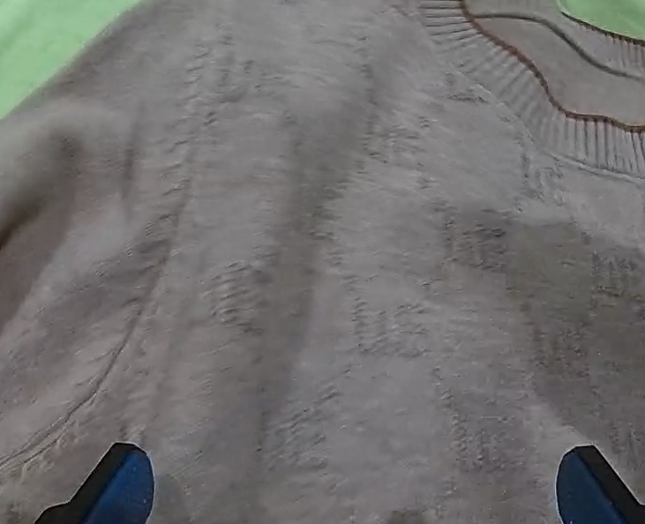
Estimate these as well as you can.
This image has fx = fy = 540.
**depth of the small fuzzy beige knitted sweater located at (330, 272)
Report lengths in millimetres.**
180 mm.

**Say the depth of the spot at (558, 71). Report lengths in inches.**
9.1 in.

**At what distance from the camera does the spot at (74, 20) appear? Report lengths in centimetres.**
21.5 cm.

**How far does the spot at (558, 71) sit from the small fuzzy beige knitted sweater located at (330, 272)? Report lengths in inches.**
6.1 in.

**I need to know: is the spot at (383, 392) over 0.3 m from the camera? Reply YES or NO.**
NO.

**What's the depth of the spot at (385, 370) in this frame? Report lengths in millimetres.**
172 mm.

